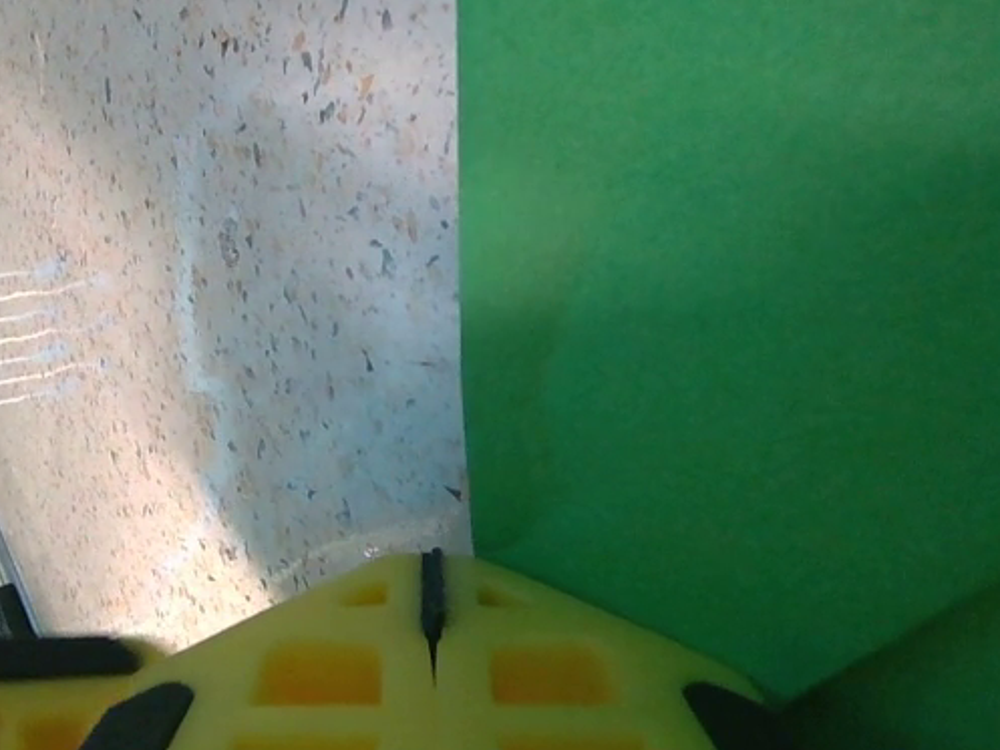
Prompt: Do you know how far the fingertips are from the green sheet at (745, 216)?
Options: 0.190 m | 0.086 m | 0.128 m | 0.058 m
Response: 0.058 m

